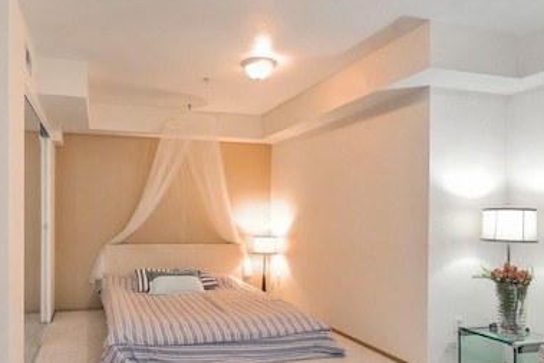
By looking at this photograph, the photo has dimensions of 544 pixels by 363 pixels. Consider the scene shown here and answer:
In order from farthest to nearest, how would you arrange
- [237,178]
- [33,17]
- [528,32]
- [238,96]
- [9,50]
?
[237,178]
[238,96]
[528,32]
[33,17]
[9,50]

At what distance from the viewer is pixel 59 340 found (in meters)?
3.78

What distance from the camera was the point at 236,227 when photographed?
562 centimetres

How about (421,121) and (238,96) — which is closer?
(421,121)

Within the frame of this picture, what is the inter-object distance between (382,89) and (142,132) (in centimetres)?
291

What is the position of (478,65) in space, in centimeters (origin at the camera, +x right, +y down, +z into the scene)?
(140, -79, 330)

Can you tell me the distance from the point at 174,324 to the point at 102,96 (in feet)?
8.90

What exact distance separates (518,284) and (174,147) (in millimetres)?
3482

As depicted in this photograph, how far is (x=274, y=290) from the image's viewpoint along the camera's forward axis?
576cm

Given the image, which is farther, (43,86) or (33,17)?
(43,86)

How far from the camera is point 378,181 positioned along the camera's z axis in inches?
158

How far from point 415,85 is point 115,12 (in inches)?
87.6

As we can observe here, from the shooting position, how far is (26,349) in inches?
119

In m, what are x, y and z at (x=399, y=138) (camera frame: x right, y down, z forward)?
(1.03, -0.34, 3.80)

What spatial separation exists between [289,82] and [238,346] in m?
2.53

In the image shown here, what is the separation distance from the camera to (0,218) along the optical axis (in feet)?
7.30

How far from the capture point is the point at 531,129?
364cm

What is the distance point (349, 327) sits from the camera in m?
4.29

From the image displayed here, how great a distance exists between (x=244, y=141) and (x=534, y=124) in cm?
325

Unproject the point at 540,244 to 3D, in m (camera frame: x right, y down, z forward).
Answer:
(1.97, 0.49, 3.51)

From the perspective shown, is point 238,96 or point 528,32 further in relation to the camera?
point 238,96

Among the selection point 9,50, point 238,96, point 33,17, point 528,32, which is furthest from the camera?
point 238,96

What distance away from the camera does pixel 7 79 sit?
2296 mm
